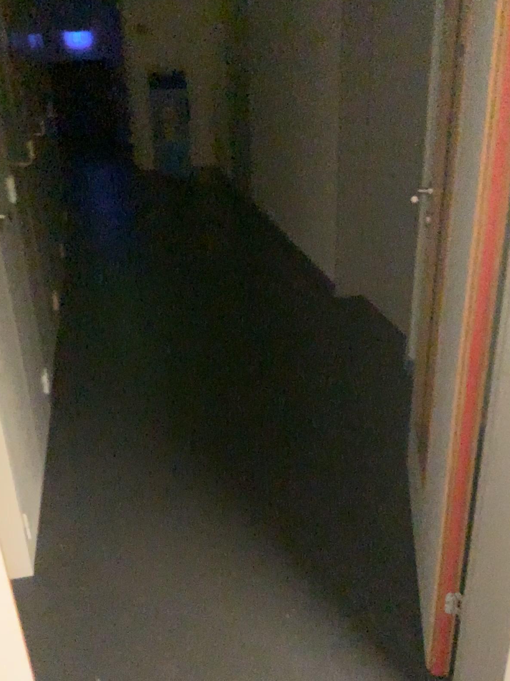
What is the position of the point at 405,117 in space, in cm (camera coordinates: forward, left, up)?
(324, -70, 103)

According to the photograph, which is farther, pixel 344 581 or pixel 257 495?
pixel 257 495

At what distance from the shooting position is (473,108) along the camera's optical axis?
1358 mm

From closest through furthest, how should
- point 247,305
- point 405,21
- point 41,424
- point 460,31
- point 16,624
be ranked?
point 16,624, point 460,31, point 41,424, point 405,21, point 247,305

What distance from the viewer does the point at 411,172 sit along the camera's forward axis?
3.22 meters

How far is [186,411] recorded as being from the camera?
116 inches

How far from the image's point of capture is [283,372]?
3.27 m

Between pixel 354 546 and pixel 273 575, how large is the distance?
281mm

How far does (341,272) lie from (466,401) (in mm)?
2927

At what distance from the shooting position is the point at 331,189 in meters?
4.18

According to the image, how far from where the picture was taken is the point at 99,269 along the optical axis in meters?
4.71

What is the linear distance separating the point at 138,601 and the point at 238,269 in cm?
300

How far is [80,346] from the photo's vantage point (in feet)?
11.8

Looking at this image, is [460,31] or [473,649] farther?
[473,649]

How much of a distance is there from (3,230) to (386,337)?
6.46ft

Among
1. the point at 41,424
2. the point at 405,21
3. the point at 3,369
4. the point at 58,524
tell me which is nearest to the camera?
the point at 3,369

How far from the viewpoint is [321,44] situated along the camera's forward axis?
3.96 metres

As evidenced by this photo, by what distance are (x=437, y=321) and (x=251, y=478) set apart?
1.16m

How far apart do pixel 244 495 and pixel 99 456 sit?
2.03 ft

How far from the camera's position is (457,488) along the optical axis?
4.83 feet

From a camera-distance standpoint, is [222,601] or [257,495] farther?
[257,495]

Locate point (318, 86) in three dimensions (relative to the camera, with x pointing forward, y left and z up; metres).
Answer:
(4.07, -0.37, 1.48)

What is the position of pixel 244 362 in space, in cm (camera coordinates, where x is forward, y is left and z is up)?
(338, 5, -11)
